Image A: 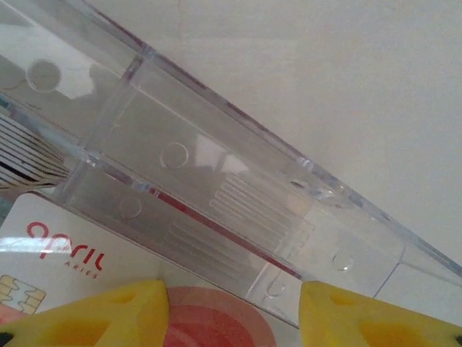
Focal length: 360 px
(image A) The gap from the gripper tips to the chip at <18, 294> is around 5.3 cm.
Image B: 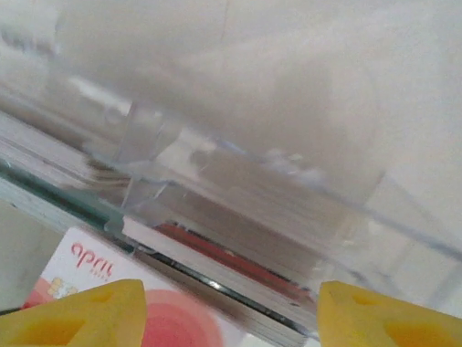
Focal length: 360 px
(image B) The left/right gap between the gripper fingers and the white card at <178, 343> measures 2.0 cm left.
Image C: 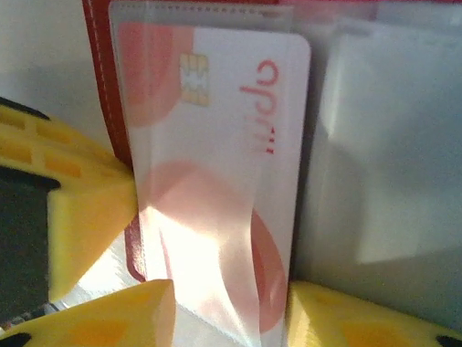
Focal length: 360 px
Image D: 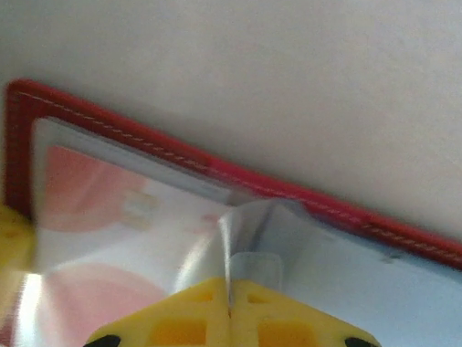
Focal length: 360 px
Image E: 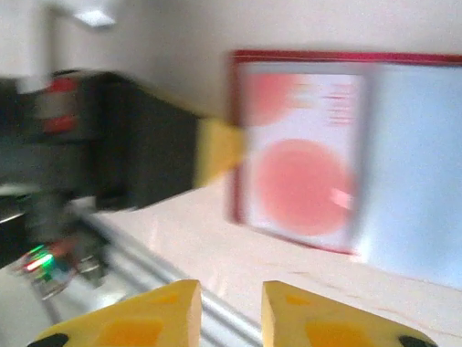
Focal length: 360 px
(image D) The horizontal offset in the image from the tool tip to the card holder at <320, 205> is 2.4 cm right.
